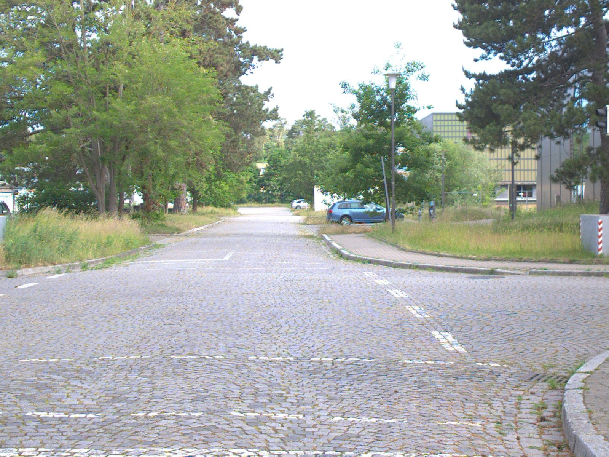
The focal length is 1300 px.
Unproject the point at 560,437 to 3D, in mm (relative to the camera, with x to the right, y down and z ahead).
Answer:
(1731, 1402, 8845)

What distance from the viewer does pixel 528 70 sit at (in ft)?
150

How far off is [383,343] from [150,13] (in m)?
53.0

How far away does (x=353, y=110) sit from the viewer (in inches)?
2198

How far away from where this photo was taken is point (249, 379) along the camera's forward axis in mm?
10851

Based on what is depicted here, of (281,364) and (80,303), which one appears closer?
(281,364)

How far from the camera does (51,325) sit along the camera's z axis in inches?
604

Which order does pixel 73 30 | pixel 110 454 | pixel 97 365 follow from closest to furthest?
1. pixel 110 454
2. pixel 97 365
3. pixel 73 30

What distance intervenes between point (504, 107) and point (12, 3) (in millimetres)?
25504

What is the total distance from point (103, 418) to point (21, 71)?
47.3 meters

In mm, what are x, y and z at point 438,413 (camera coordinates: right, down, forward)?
(981, 1351, 9593)

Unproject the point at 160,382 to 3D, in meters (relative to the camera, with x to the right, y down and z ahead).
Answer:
(-1.19, 1.27, 10.79)

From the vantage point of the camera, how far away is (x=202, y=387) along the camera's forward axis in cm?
1048

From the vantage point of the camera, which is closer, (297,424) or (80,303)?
(297,424)

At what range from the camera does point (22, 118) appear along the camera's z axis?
71047 mm

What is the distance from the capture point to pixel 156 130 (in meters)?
57.3

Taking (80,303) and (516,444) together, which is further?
(80,303)

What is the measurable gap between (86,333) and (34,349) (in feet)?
5.08

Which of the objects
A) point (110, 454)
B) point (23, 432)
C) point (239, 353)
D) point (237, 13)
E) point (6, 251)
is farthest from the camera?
point (237, 13)

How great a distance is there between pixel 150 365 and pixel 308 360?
1489 mm

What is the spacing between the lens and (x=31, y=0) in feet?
192

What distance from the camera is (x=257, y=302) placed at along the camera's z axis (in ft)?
59.6

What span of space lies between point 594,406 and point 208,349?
4.57 m
